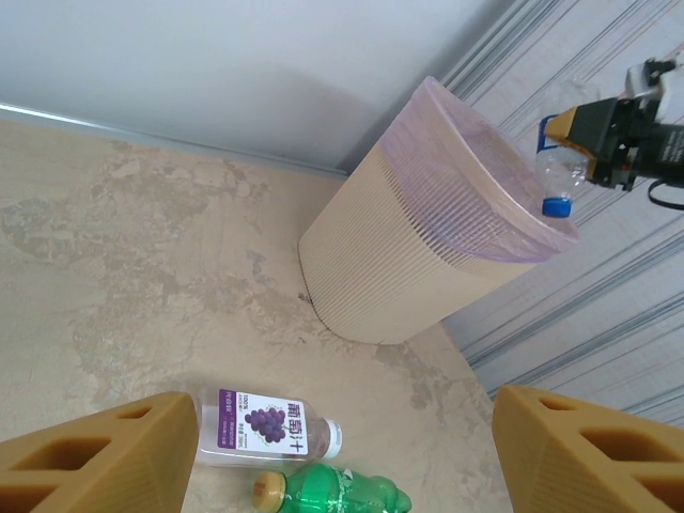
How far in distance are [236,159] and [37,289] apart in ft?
1.361

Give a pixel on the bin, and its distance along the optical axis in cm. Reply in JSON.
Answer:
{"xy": [406, 257], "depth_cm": 47.5}

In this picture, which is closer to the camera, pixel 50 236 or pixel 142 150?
pixel 50 236

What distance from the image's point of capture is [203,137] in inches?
29.47

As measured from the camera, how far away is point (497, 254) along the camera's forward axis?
1.533 feet

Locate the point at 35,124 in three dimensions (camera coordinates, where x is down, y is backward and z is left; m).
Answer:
(-0.150, -0.479, 0.351)

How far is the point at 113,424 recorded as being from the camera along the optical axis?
0.075m

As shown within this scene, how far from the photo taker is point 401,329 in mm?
602

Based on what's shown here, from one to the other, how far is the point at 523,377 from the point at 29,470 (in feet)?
2.768

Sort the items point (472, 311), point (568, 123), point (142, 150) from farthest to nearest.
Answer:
point (472, 311)
point (142, 150)
point (568, 123)

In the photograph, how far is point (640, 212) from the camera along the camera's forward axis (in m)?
0.662

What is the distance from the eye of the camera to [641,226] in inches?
26.04

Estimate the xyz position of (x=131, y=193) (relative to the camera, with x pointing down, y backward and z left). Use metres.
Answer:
(-0.073, -0.508, 0.252)

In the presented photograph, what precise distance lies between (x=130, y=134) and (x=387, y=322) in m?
0.451

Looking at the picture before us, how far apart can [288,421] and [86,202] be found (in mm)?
323

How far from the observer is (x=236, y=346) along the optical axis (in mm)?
469

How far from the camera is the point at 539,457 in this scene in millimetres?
74

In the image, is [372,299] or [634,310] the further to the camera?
[634,310]

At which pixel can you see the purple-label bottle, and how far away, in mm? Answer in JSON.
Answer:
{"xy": [267, 428], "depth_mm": 384}
